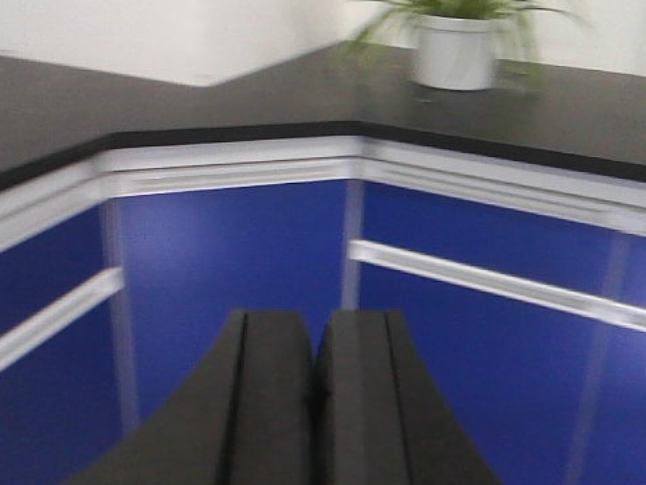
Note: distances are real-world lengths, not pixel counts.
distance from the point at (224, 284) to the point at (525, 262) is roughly 45.7 centimeters
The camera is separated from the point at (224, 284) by 102.4 centimeters.
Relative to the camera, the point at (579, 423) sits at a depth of 107.9 centimeters.
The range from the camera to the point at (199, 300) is 102.2 centimeters.
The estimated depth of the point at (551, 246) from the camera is 98.4 centimeters.
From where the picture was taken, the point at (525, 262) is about 100.9 centimeters away.
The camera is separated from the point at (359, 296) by 113.1 centimeters.
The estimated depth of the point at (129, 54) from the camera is 114.4 centimeters.
